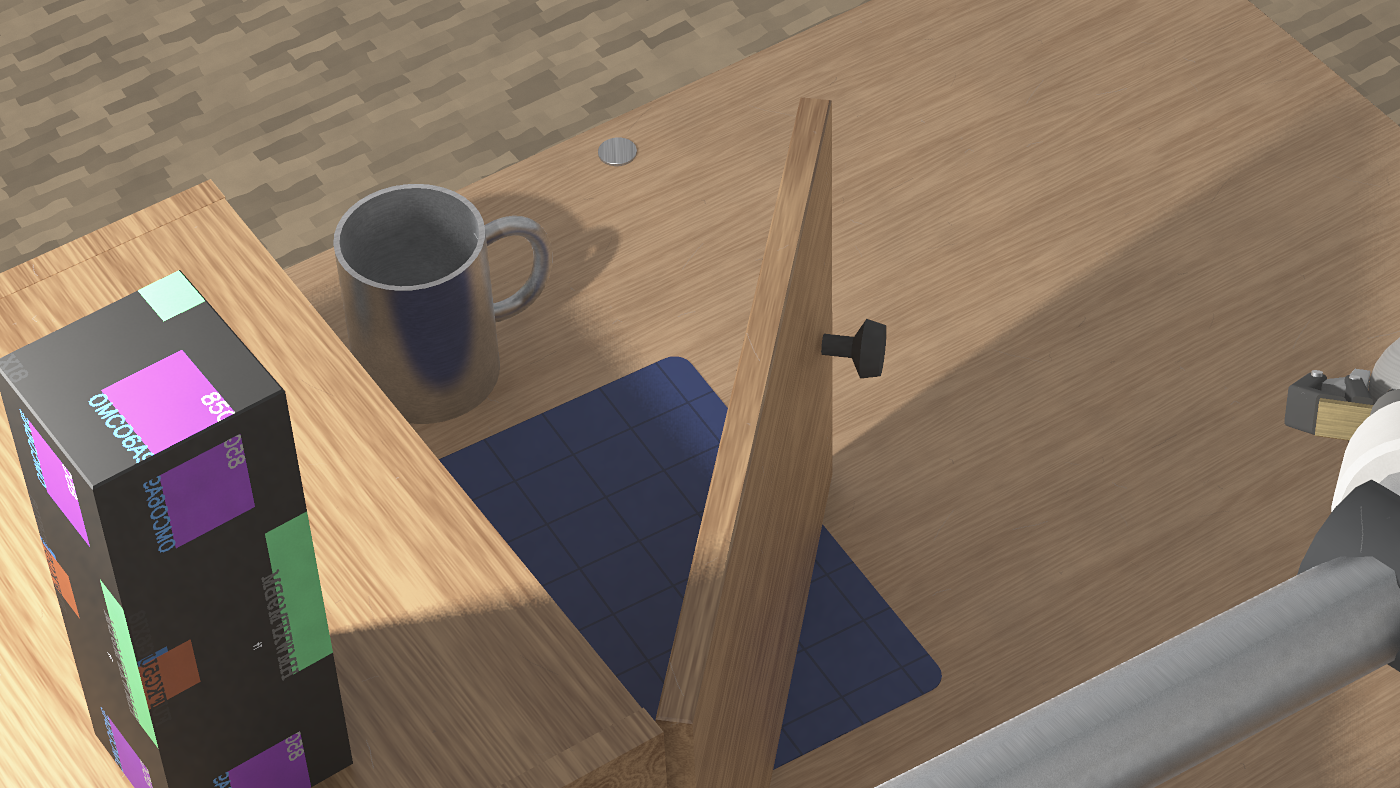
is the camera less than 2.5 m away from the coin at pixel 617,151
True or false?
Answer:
true
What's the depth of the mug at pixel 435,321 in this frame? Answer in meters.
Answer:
1.61 m
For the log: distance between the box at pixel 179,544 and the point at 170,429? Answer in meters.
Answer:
0.05 m
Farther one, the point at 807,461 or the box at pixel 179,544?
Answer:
the point at 807,461
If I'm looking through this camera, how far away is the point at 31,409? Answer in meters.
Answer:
1.05 m
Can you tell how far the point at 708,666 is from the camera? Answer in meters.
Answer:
1.24 m
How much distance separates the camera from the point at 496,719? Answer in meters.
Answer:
1.21 m
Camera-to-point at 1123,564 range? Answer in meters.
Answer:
1.58 m
